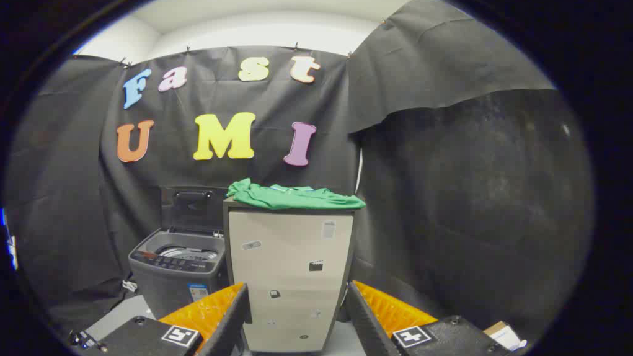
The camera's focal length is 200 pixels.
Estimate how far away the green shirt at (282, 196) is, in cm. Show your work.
Real size ≈ 40.3 cm
Endpoints: (227, 190), (363, 207)
Apparent size = √((363 − 227)² + (207 − 190)²) = 137 px
Depth = focal length × real size ÷ apparent size = 200 × 40.3 ÷ 137 = 58.8 cm
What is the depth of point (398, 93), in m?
0.573
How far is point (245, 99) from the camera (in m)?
0.965
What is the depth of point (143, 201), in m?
0.985
